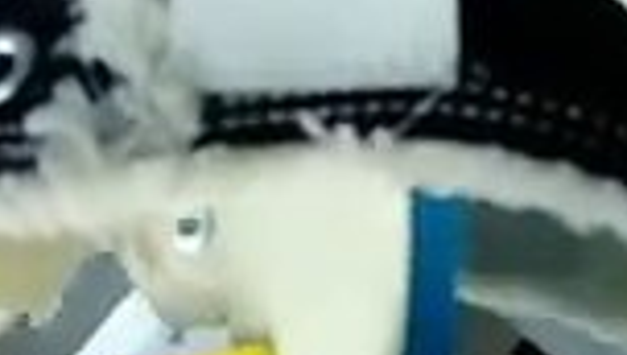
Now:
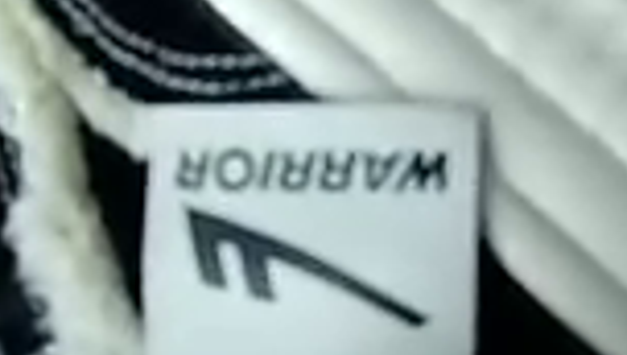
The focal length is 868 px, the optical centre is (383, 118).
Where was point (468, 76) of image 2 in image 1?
out of view
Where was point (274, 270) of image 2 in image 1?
out of view
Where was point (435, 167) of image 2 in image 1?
out of view
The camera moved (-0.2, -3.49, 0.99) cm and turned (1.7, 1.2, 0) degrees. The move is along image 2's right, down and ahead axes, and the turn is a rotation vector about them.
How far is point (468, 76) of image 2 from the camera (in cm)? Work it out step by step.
Same point in image 1: out of view, so can't triangulate
Estimated depth ≈ 8.5 cm
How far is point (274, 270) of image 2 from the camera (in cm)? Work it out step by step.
Same point in image 1: out of view, so can't triangulate
Estimated depth ≈ 8.6 cm
